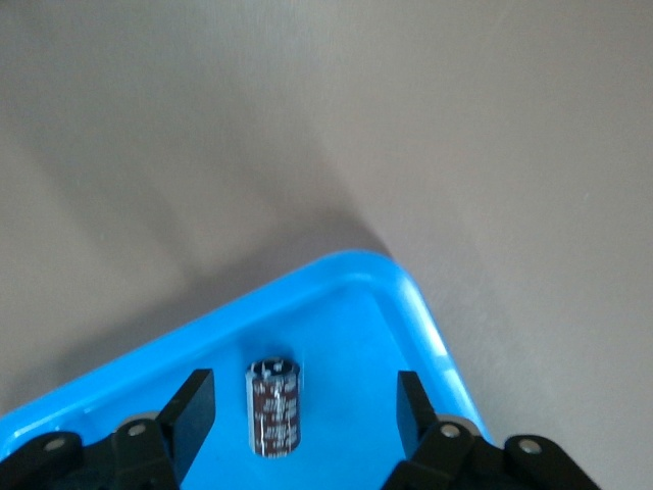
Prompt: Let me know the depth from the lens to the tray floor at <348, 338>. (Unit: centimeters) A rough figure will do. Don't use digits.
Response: twenty-three centimetres

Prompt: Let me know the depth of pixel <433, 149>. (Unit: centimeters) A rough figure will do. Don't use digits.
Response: twenty-one centimetres

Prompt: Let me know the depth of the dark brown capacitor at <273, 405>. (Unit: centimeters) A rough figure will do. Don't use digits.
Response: twenty-one centimetres

